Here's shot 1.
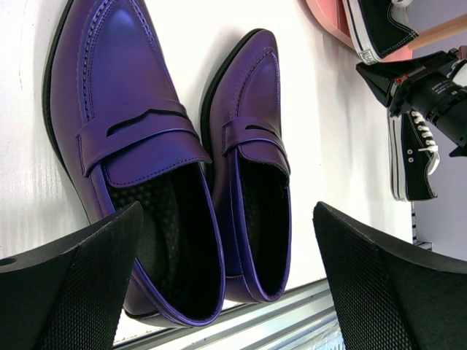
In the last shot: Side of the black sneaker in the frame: right.
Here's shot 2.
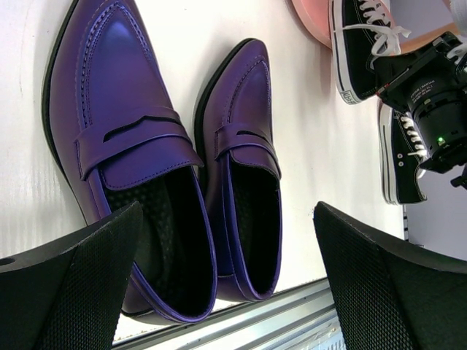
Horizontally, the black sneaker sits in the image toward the right.
